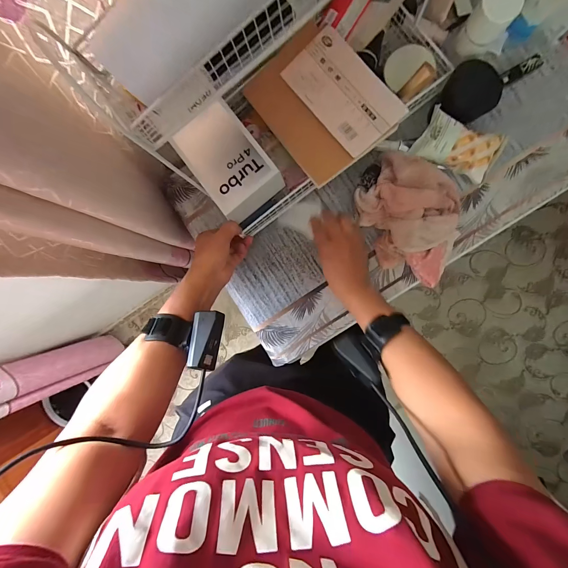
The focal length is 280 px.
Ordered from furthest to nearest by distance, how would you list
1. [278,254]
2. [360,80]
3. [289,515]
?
[278,254], [360,80], [289,515]

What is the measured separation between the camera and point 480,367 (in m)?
1.21

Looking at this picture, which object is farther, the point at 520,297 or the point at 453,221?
the point at 520,297

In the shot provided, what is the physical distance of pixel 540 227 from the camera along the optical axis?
3.795 ft

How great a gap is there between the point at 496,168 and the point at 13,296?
105.6 cm

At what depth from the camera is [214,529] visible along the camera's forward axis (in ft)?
0.59

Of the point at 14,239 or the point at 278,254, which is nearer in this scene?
the point at 14,239

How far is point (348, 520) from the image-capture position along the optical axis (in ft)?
0.61

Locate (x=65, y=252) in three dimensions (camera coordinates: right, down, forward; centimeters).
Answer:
(-29.4, -4.2, 38.2)

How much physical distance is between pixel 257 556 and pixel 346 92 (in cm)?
50.5

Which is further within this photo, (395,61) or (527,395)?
(527,395)

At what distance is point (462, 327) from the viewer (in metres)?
1.19

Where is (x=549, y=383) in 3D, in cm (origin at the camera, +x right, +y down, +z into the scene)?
(114.9, 43.1, 122.7)

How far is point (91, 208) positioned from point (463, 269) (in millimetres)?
1289

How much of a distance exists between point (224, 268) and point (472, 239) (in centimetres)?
40.6

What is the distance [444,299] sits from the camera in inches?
47.32

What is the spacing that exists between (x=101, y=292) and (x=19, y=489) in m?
0.85

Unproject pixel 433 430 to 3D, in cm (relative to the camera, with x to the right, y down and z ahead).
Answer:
(15.9, 15.6, 30.0)

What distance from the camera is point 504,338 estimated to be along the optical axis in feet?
3.92

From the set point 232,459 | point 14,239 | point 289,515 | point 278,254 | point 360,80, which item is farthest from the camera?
point 278,254

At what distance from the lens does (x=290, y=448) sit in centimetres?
24.3

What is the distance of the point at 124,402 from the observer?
0.30m

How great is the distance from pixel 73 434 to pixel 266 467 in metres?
0.19
